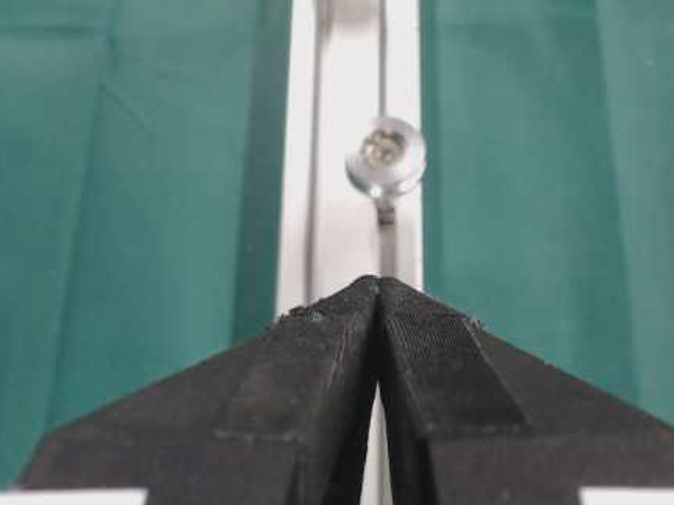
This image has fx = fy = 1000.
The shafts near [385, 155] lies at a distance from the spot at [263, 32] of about 15.2 cm.
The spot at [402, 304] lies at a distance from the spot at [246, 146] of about 37.2 cm.
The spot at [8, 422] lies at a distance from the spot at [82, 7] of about 23.4 cm.
